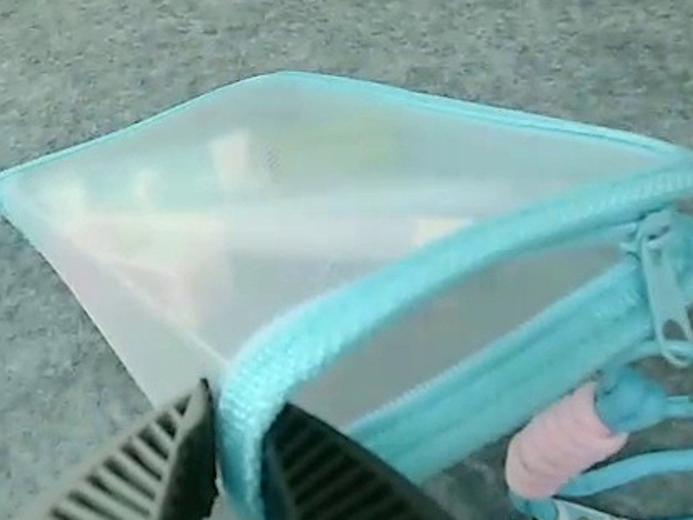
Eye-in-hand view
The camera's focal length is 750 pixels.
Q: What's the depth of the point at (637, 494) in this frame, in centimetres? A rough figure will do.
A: 21 centimetres
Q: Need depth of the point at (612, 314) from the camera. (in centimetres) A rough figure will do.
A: 15 centimetres
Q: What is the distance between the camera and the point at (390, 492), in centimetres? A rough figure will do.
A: 10 centimetres
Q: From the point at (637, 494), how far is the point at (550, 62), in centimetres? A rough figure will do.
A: 18 centimetres
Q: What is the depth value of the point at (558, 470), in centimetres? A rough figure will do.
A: 17 centimetres
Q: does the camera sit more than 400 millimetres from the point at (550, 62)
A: no
